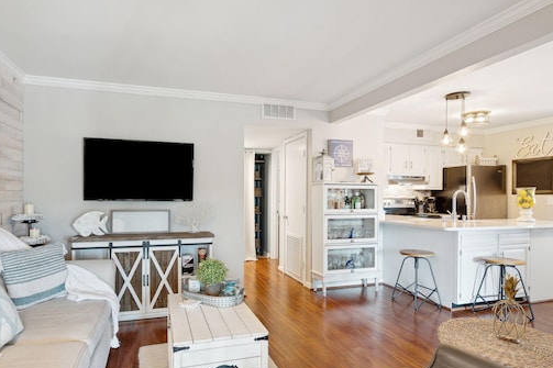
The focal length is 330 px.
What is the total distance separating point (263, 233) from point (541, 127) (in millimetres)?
5066

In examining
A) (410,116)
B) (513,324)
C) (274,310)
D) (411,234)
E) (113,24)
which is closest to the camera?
(513,324)

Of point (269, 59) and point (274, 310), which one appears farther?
point (274, 310)

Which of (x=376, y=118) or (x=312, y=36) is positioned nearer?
(x=312, y=36)

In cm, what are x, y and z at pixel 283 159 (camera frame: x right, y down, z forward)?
(9, -40, 554)

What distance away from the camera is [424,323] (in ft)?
10.9

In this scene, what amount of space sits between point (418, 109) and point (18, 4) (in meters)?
4.62

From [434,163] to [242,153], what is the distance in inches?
151

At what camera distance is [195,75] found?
133 inches

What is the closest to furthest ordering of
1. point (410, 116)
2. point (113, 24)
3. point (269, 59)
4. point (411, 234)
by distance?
point (113, 24) < point (269, 59) < point (411, 234) < point (410, 116)

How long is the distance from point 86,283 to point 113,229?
1146 mm

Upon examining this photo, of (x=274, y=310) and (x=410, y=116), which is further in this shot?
(x=410, y=116)

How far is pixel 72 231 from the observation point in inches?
133

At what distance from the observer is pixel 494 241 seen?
3887 millimetres

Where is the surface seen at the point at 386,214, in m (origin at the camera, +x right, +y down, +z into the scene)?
(1.95, 0.56, 6.04)

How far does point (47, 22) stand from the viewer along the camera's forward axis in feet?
7.62

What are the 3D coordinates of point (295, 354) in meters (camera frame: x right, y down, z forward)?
(0.14, 1.37, 2.60)

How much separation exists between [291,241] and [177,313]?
3.30 metres

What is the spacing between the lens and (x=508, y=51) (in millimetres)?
2380

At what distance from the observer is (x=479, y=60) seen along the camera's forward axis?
8.41 ft

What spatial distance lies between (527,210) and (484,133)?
2.61 m

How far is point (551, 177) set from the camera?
18.0ft

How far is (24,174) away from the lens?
325cm
